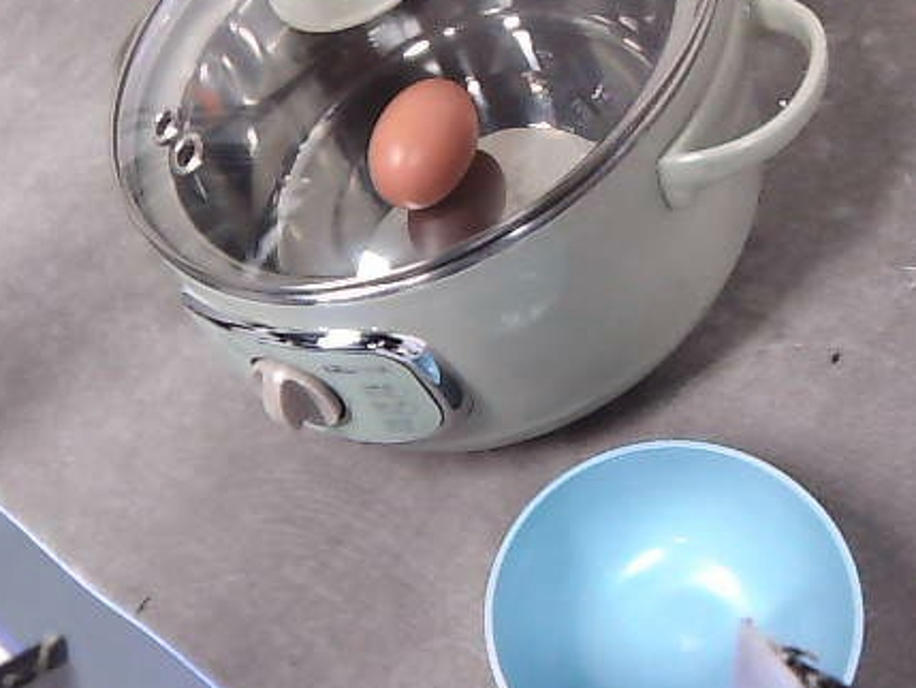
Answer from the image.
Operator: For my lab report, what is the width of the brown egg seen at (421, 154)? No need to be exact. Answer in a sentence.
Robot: The width across the brown egg seen at (421, 154) works out to 4 cm.
